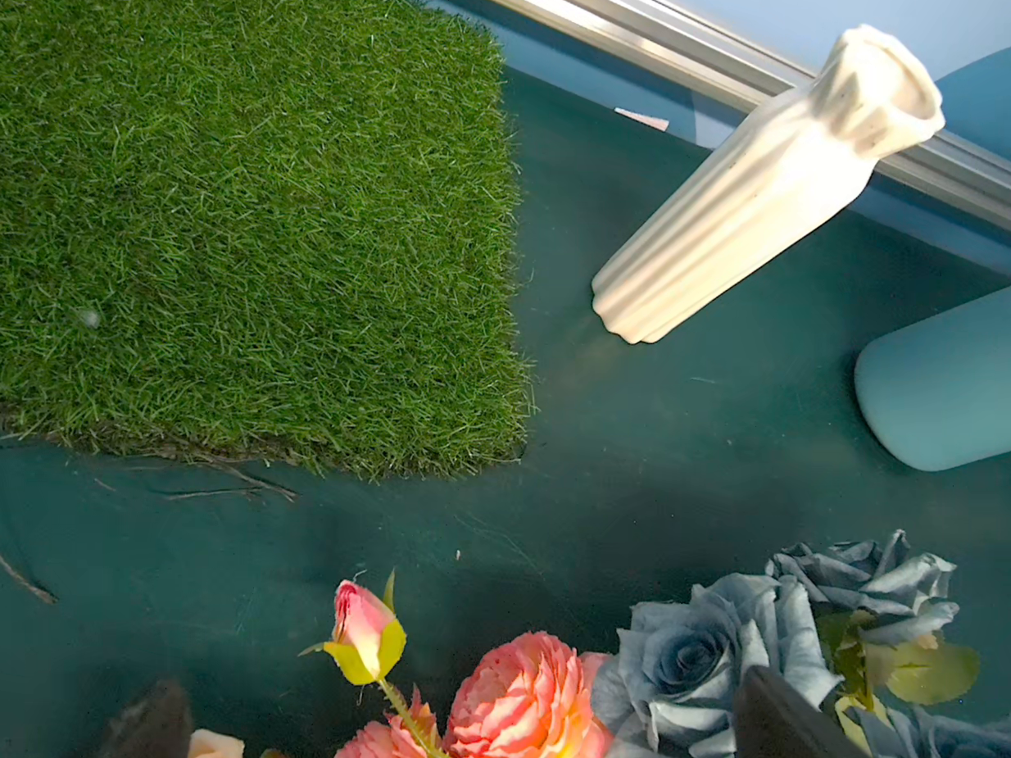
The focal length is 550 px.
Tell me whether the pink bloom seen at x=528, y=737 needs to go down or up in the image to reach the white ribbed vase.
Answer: Up.
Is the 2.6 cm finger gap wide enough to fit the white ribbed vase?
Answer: Nope.
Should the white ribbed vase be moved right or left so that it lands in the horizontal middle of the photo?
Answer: Left.
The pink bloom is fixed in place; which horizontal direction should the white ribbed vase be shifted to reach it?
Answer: Left.
